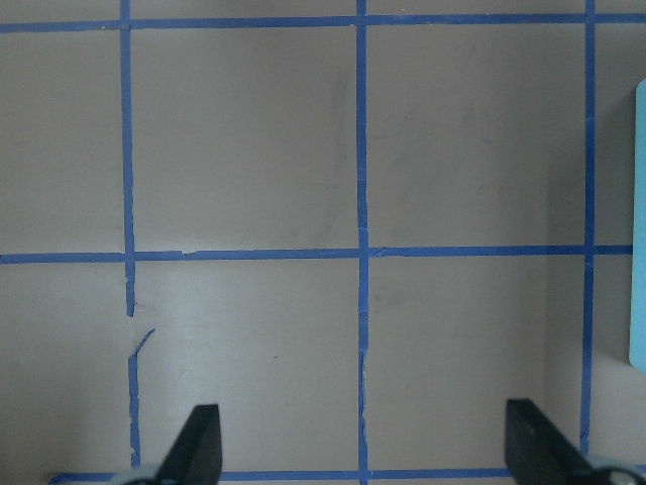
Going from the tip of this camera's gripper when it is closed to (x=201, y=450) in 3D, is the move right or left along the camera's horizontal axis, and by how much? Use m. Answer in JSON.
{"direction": "left", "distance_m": 0.044}

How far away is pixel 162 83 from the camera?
0.48 meters

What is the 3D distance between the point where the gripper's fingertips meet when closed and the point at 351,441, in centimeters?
37.9

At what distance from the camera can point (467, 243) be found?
0.49 metres

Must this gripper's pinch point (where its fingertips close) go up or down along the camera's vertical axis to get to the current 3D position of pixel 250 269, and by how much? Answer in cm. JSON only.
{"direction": "up", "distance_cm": 2.9}

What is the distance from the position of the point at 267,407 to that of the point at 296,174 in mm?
251

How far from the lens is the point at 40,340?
50.1 cm

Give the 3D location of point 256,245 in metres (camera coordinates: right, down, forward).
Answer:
(-0.072, 0.003, 0.494)

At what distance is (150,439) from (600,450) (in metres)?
0.49

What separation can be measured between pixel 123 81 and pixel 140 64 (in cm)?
2.5

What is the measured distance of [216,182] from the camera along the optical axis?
491 millimetres

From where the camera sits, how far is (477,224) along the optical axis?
19.41 inches

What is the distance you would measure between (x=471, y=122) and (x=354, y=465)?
0.39 m

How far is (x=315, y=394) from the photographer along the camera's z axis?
1.650ft

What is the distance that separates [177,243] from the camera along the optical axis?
49.4 centimetres

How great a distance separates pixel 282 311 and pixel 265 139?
0.594ft

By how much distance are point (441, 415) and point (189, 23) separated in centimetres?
48.9

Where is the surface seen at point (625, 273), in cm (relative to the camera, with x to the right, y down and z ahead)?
(31.8, 3.3, 49.6)

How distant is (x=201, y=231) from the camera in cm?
49.4

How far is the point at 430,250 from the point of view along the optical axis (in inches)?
19.47

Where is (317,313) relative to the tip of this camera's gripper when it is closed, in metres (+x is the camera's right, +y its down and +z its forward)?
(-0.020, 0.018, 0.338)

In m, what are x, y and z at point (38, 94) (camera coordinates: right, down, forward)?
(-0.298, -0.154, 0.486)
